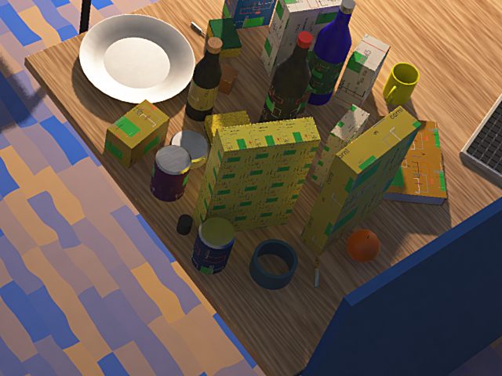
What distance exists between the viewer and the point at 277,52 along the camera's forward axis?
8.185ft

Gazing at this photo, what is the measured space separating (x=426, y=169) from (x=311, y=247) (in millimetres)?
338

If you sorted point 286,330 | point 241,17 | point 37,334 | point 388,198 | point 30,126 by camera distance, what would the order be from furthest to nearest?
point 30,126, point 37,334, point 241,17, point 388,198, point 286,330

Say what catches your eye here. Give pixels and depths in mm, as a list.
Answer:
- box (359,179): 2111 mm

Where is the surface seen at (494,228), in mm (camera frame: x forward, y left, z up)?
(2023, -441, -73)

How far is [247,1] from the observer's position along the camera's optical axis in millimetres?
2555

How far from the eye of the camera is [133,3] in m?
3.75

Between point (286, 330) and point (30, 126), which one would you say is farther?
point (30, 126)

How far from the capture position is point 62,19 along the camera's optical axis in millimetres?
3654

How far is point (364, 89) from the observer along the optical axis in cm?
248.5

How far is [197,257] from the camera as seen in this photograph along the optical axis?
221.7 cm

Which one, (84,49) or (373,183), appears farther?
(84,49)

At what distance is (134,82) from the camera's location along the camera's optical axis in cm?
247.9

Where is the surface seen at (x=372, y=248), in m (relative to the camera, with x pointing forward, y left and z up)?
(2.290, -0.250, -0.125)

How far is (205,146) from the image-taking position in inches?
93.68

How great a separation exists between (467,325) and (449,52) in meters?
0.67

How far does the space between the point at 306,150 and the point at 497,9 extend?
3.161ft

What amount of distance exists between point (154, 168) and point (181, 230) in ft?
0.45
